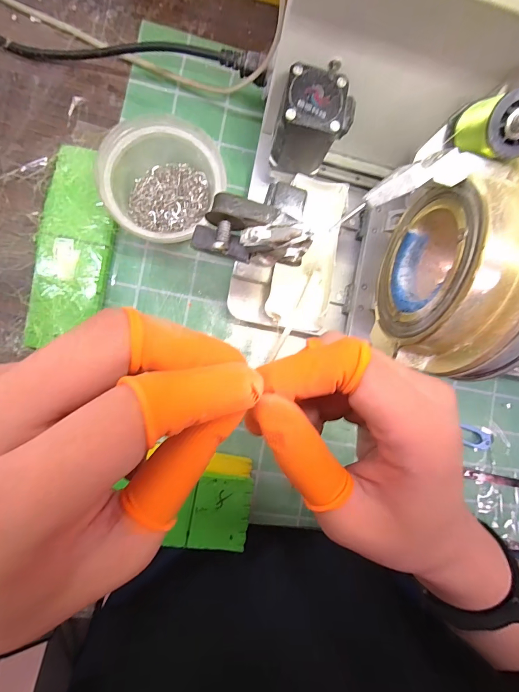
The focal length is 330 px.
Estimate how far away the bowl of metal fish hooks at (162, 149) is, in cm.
29.1
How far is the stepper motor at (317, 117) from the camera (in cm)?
24.9
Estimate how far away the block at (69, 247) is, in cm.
29.8
